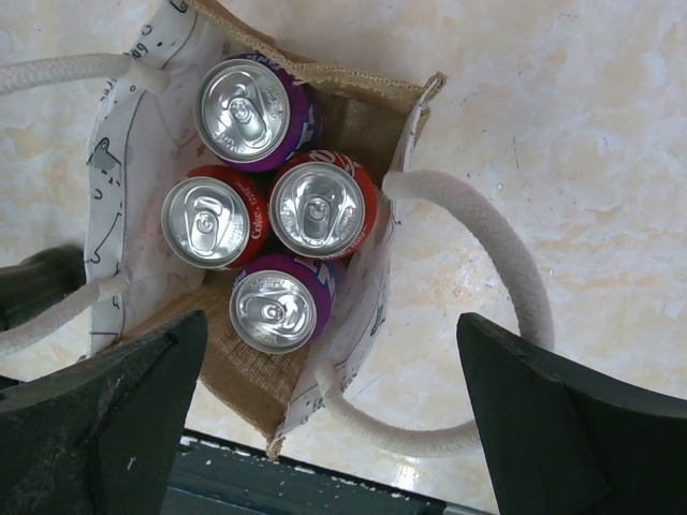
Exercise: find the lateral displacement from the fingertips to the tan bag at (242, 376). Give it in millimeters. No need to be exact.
left 57 mm
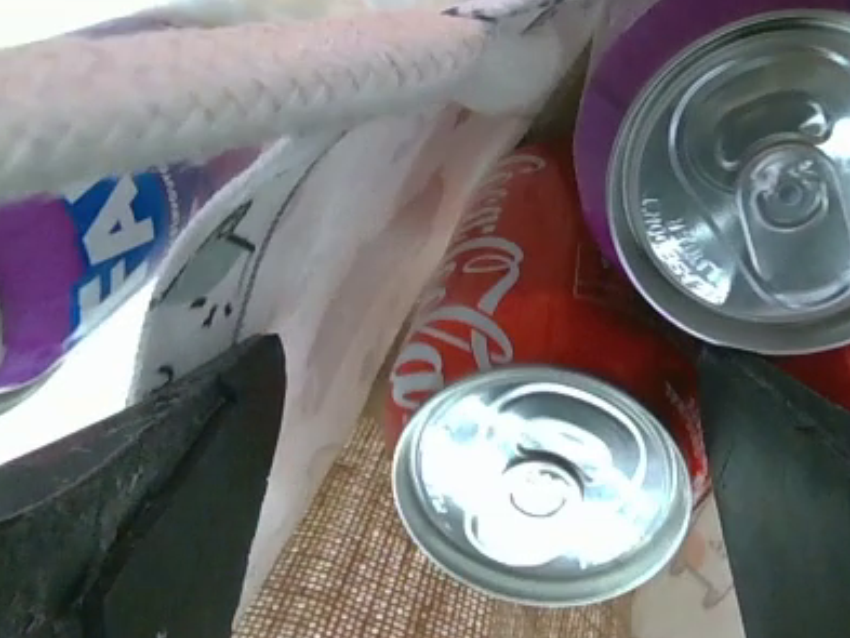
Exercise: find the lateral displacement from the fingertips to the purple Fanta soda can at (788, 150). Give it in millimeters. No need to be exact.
right 43 mm
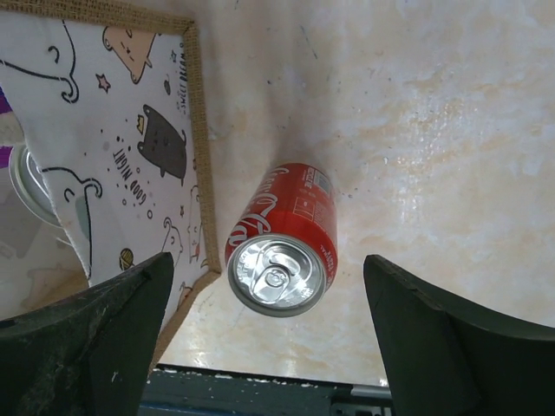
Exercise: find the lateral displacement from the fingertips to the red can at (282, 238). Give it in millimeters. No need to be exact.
right 6 mm
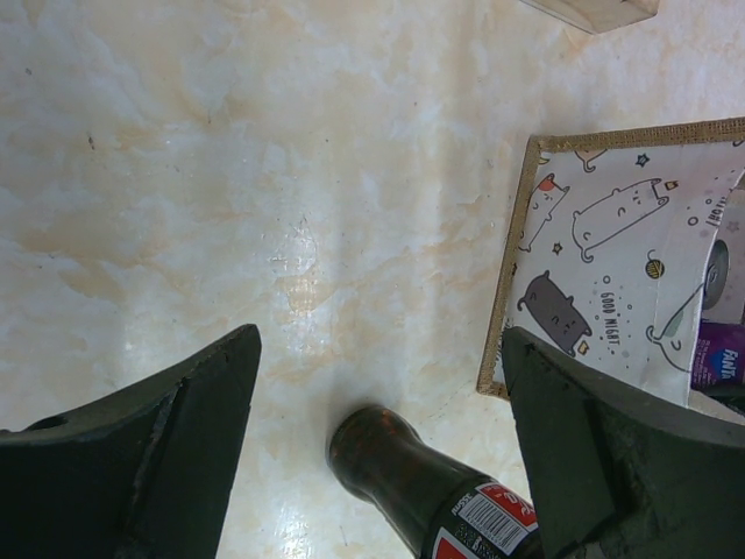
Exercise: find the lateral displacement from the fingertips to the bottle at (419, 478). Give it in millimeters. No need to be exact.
right 22 mm
